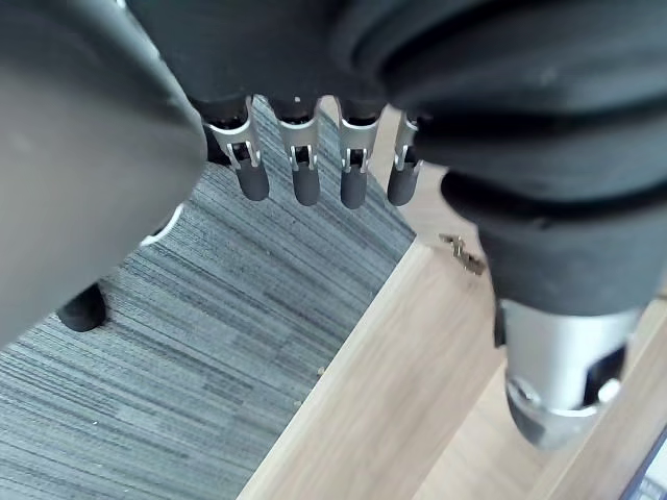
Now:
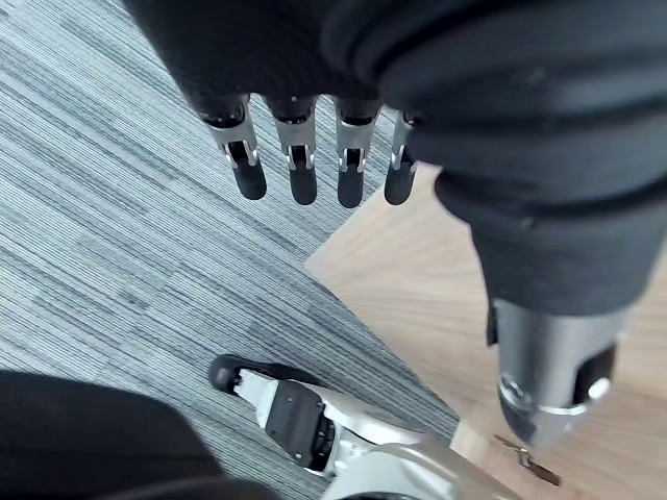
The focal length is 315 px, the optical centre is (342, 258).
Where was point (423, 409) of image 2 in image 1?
[385, 229]
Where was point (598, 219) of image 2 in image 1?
on the gripper
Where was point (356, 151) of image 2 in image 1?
on the gripper
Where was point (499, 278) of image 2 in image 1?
on the gripper
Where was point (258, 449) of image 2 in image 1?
[241, 238]
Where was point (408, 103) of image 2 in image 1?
on the gripper
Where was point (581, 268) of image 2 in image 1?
on the gripper
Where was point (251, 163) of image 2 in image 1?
on the gripper
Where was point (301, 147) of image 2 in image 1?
on the gripper
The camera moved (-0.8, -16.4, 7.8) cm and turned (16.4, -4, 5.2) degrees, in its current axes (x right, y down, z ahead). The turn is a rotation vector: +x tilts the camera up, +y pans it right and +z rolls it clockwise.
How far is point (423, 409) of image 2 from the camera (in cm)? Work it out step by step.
Same point in image 1: (385, 229)
Lens distortion: small
Corrected for the turn = (385, 229) rotated by (-16.4, 4, -5.2) degrees = (410, 315)
Shift in y = 315 - 409 = -94 px
Pixels from centre = 315 - 258 = 57 px
Depth = (focal length * move down - pixels from centre * move ahead) / shift = (315 * (-16.4) - 57 * 7.8) / (-94) = (-5166 - 444.6) / (-94) = -5610.6 / (-94) = 59.7 cm
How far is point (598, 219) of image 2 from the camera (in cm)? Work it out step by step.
Same point in image 1: it moves with the camera, so can't triangulate
Estimated depth ~ 3.7 cm
